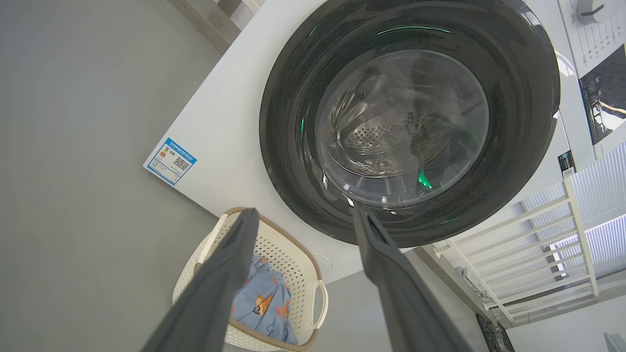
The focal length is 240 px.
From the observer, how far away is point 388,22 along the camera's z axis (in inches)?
12.26

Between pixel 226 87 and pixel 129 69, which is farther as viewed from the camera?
pixel 129 69

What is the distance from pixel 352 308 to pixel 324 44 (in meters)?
0.798

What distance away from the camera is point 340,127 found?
451 mm

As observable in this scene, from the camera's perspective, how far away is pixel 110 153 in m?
0.485

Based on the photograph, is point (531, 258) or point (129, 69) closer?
point (129, 69)

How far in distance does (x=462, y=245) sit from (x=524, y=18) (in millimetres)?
1742

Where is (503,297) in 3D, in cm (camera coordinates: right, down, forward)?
(165.4, 109.6, 202.3)

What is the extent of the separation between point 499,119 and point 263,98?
38.1 centimetres

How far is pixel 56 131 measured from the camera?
42.8cm

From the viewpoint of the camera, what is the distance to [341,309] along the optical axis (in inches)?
29.84

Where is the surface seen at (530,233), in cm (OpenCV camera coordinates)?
(146.2, 42.4, 156.9)

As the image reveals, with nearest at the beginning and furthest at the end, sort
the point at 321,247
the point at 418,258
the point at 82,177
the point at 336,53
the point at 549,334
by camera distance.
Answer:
the point at 336,53
the point at 82,177
the point at 321,247
the point at 418,258
the point at 549,334

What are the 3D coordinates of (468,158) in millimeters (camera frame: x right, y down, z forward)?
(288, -23, 440)

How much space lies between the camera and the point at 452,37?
33.0 centimetres

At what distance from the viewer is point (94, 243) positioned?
0.388m

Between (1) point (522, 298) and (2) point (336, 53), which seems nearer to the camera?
(2) point (336, 53)

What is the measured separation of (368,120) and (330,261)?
39.6 cm

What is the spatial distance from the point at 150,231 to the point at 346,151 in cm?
41.5

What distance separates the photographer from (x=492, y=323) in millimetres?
2011

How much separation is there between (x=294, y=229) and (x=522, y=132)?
1.557 feet

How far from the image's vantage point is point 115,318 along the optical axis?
0.357m

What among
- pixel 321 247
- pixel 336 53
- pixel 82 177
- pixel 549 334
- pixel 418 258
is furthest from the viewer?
pixel 549 334
